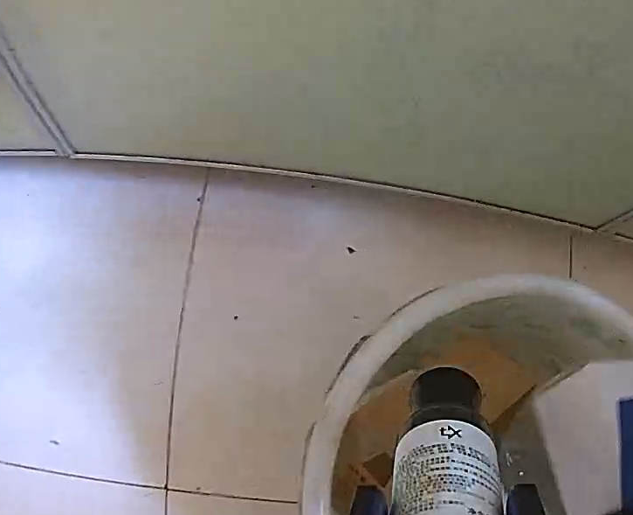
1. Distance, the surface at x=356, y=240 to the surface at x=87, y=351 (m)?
0.19
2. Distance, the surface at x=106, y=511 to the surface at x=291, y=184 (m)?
0.25
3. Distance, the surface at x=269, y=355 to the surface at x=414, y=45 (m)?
0.20
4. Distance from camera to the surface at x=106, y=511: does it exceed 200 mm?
yes
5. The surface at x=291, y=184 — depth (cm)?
36
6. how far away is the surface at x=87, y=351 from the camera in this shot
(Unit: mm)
336
